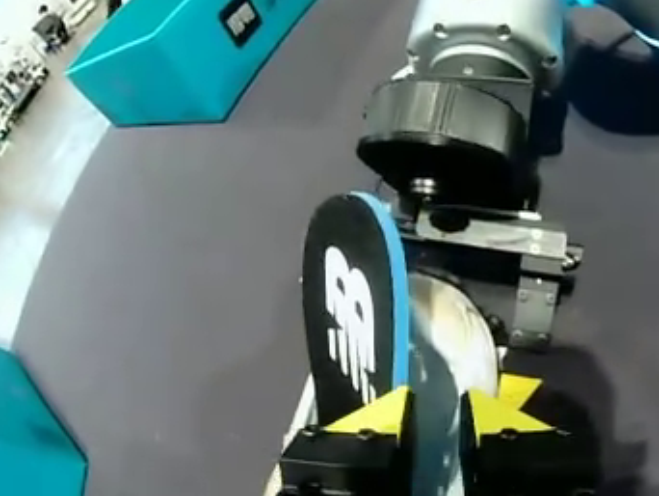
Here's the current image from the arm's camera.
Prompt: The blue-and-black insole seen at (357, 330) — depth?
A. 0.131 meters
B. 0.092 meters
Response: A. 0.131 meters

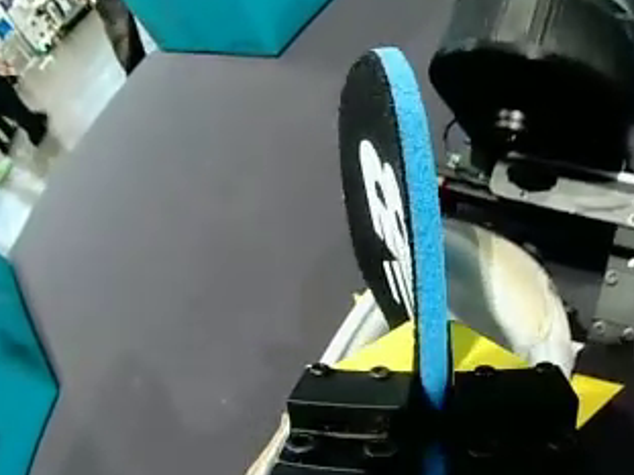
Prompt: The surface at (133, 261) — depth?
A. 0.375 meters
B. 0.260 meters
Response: A. 0.375 meters

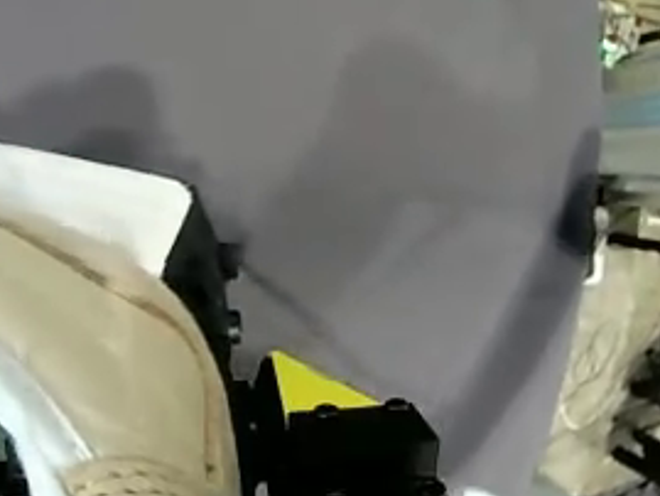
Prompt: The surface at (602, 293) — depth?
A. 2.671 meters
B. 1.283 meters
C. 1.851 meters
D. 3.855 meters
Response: C. 1.851 meters

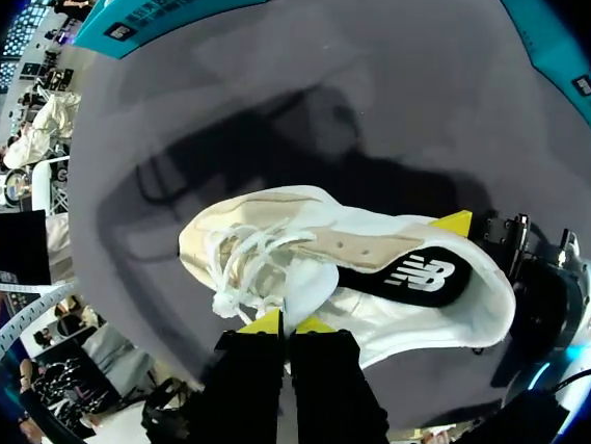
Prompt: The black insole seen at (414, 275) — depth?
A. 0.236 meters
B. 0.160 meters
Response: B. 0.160 meters

